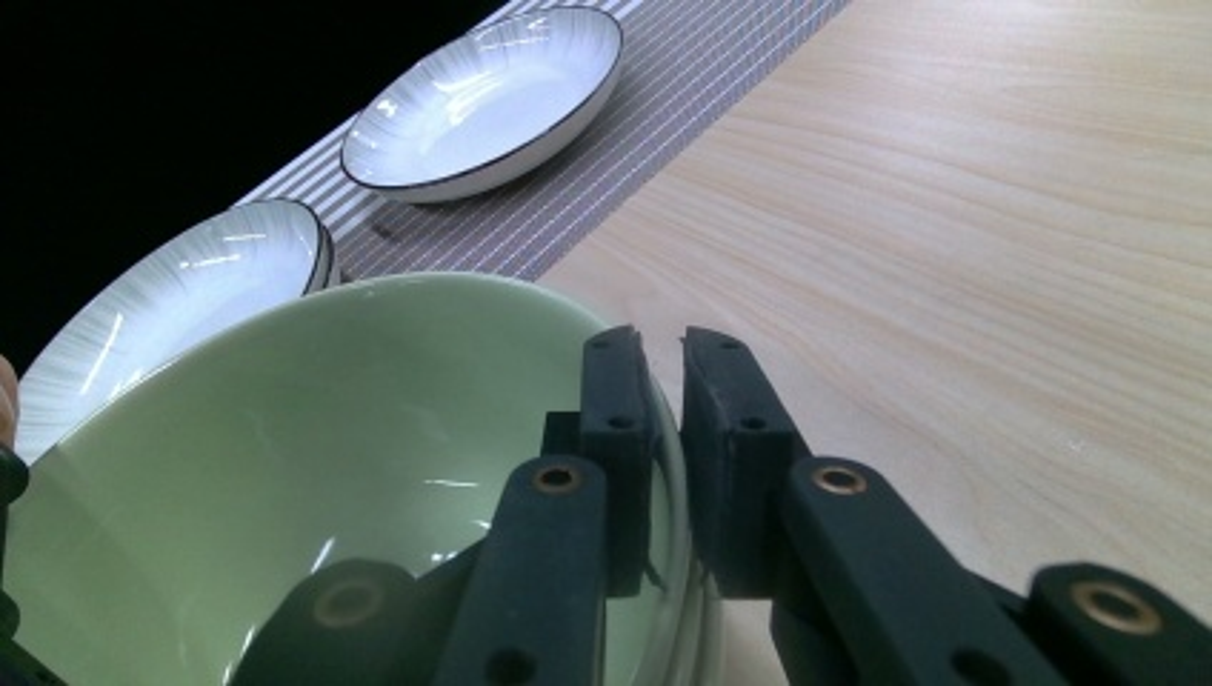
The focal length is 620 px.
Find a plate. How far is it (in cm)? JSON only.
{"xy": [501, 95], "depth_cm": 42.0}
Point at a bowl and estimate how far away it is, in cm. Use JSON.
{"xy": [318, 447], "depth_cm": 18.5}
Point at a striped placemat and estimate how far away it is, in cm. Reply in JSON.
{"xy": [704, 47], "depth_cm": 36.5}
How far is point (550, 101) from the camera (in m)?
0.390
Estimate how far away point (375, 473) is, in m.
0.189
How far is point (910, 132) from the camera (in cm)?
26.2
